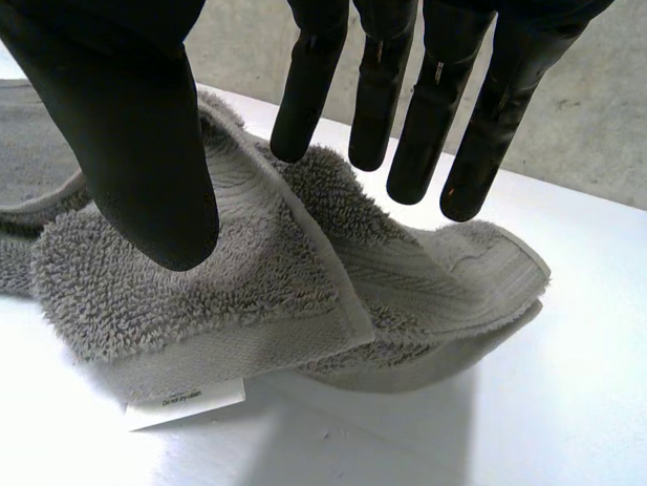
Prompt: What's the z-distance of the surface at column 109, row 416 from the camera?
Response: Approximately 0.251m.

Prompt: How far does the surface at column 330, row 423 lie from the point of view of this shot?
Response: Approximately 0.272m.

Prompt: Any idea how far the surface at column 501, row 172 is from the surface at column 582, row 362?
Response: Approximately 0.333m.

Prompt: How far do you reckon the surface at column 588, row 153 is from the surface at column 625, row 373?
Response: Approximately 0.341m.

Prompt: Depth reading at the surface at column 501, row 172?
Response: Approximately 0.610m.

